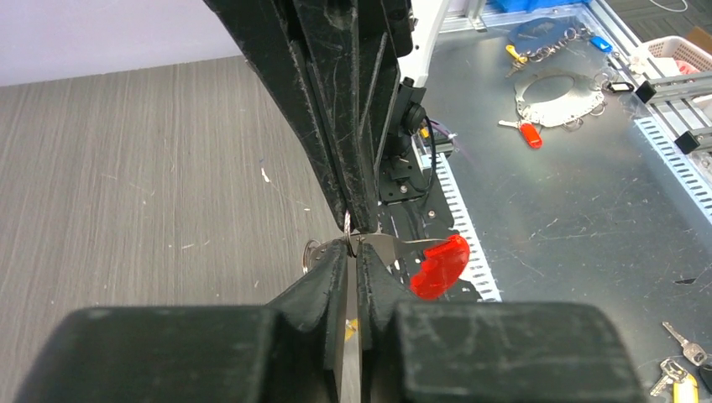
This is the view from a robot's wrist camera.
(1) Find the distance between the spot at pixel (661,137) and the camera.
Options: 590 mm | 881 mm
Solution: 590 mm
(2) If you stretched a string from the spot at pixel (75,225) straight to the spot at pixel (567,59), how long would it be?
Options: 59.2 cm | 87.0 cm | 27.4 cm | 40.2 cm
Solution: 87.0 cm
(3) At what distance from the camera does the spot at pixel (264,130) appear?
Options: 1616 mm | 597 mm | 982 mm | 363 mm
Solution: 597 mm
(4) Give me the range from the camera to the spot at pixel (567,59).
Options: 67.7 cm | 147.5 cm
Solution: 67.7 cm
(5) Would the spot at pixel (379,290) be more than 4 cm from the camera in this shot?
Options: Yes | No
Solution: Yes
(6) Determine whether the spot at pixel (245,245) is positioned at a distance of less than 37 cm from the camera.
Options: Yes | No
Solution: No
